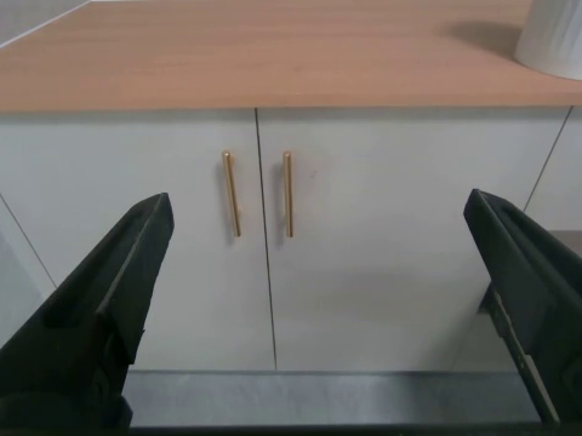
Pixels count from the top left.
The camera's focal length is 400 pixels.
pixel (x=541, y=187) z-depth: 0.59 m
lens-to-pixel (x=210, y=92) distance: 0.48 m
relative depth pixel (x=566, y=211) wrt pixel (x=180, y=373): -0.43 m
